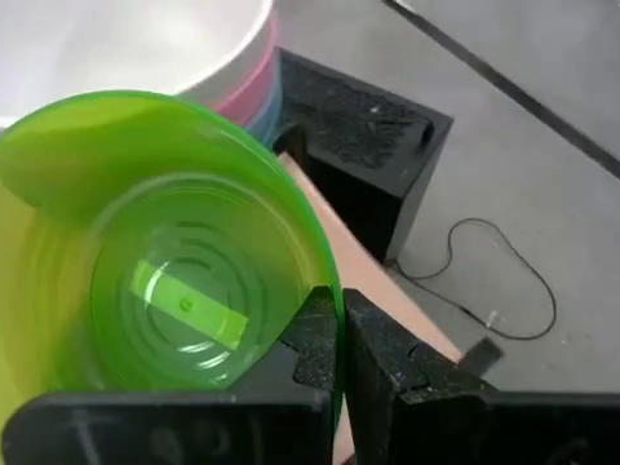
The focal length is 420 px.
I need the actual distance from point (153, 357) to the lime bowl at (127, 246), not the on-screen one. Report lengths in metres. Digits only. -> 0.04
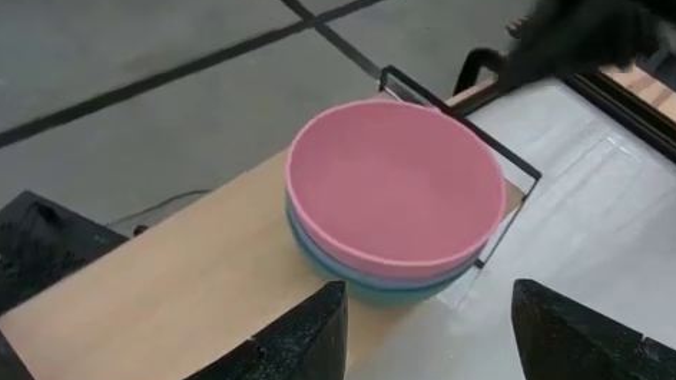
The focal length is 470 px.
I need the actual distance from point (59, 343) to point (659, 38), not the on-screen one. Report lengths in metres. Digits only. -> 0.42
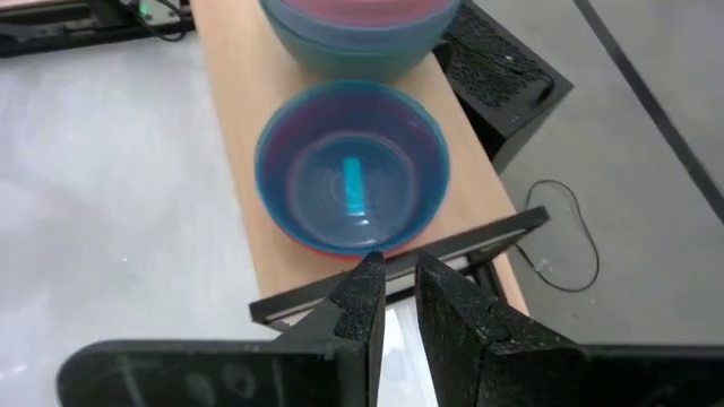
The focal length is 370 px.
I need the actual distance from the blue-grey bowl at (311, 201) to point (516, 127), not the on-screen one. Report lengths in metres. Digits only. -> 0.69
